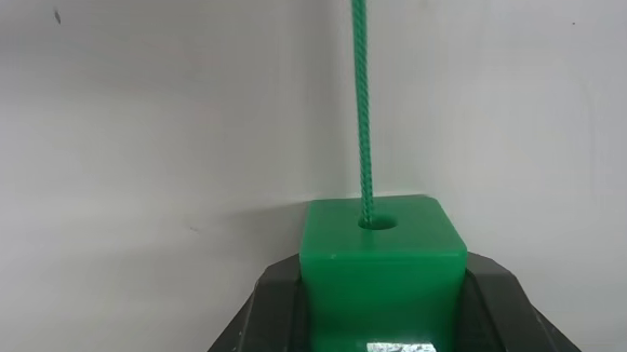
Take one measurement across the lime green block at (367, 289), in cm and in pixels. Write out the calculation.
Real size ≈ 2.8 cm
Edge pixels: (307, 291), (459, 287)
Apparent size = √((459 - 307)² + (291 - 287)²) = 152 px
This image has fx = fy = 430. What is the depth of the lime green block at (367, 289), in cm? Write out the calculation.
Depth = focal length · real size / apparent size = 430 · 2.8 / 152 = 7.9 cm
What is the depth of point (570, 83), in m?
0.088
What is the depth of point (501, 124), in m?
0.090
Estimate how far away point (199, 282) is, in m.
0.103
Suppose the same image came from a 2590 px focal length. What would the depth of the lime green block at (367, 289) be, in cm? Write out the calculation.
Depth = focal length · real size / apparent size = 2590 · 2.8 / 152 = 47.7 cm
